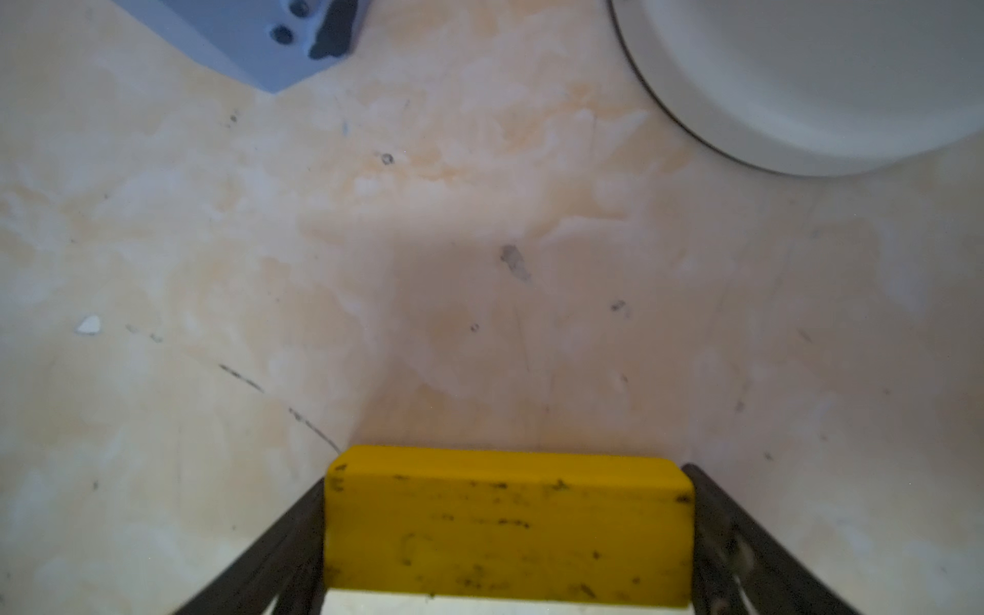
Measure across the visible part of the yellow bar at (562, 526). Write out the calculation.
Actual size: about 8.5 cm
Opposite edges: (326, 516), (693, 533)
Size in the image = sqrt((693 - 326)^2 + (533 - 516)^2) = 367 px
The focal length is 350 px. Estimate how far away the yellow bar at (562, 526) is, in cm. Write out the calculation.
Depth = focal length * actual size / size in the image = 350 * 8.5 / 367 = 8.1 cm
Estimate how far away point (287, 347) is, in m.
0.10
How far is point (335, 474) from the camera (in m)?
0.08
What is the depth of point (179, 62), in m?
0.10
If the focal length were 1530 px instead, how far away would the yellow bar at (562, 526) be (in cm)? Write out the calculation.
Depth = focal length * actual size / size in the image = 1530 * 8.5 / 367 = 35.4 cm
